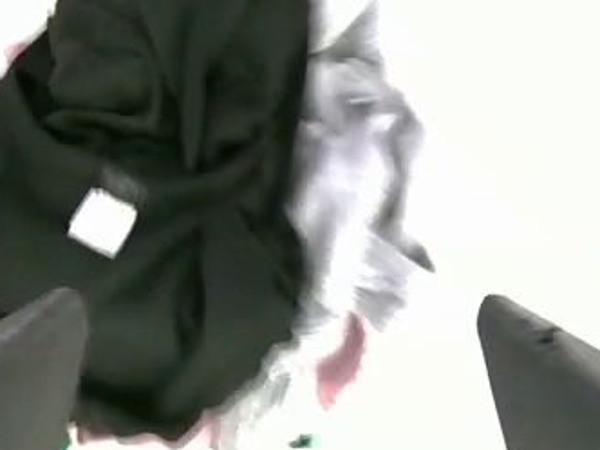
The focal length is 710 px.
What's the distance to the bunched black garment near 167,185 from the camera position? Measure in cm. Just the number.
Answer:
29.0
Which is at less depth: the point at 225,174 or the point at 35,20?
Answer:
point at 225,174
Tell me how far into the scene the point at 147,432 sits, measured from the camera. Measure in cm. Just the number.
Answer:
30.3
